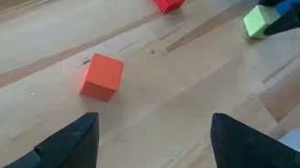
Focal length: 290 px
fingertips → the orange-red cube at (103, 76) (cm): 15
